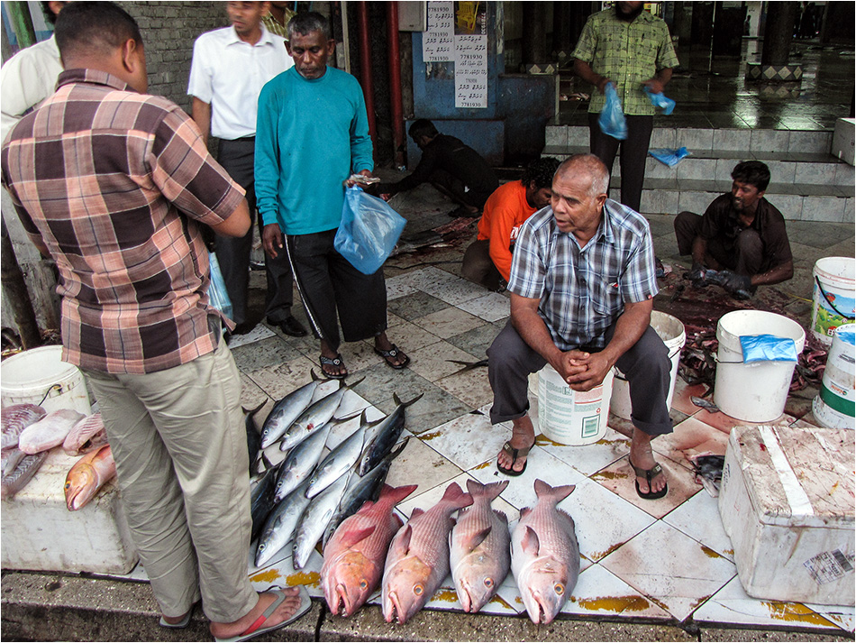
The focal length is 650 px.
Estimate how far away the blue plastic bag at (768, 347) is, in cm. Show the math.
Endpoints: (741, 349), (796, 347)
Actual size ≈ 28.2 cm
Size in pixels = √((796 − 741)² + (349 − 347)²) = 55 px
Distance = focal length × actual size / size in pixels = 650 × 28.2 / 55 = 333.3 cm
